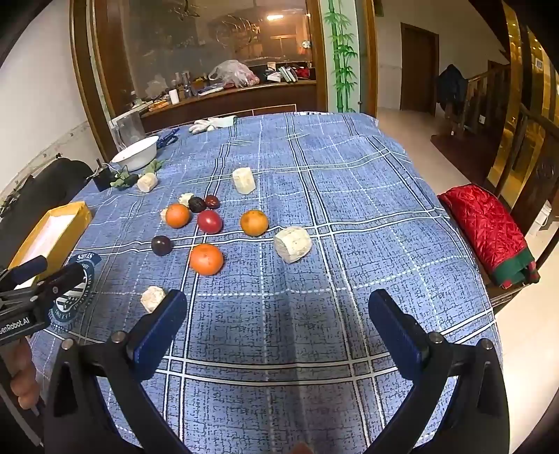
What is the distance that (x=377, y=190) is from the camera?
26.8 cm

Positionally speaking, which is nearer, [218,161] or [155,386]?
[155,386]

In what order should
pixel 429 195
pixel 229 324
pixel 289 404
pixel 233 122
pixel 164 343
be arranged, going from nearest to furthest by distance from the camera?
pixel 164 343 < pixel 289 404 < pixel 229 324 < pixel 429 195 < pixel 233 122

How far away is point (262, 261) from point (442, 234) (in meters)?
0.194

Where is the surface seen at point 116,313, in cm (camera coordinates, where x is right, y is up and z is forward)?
(-17.1, -8.9, 17.0)

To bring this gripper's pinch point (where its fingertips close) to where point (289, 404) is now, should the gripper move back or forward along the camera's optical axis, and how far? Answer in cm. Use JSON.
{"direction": "back", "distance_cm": 1.9}

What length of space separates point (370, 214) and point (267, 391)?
209 millimetres

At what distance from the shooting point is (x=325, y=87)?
2.443ft

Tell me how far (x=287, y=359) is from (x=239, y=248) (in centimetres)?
12.1

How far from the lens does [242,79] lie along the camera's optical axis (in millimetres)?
731

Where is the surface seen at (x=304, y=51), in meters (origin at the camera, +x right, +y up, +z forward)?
(0.126, 0.819, 0.728)

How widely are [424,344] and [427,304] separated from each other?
0.365ft

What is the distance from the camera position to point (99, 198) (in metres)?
0.369

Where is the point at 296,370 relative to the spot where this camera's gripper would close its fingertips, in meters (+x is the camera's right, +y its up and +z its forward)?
(0.013, -0.063, 0.000)

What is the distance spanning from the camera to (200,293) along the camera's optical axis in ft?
0.609

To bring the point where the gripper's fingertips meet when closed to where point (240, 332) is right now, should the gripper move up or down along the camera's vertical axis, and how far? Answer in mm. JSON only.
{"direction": "down", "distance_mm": 45}

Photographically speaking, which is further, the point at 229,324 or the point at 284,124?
the point at 284,124

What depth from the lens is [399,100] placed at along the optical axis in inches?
117.55

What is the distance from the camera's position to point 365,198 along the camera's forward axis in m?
0.259

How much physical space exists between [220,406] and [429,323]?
0.170m

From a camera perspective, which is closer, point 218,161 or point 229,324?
point 229,324

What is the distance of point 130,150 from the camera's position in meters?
0.466

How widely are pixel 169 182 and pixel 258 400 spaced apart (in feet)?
1.201

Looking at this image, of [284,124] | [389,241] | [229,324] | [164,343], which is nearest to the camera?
[164,343]

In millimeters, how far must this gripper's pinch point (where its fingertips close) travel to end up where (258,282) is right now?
65

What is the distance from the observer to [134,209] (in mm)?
305

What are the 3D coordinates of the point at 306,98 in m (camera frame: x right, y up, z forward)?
(0.126, 0.560, 0.783)
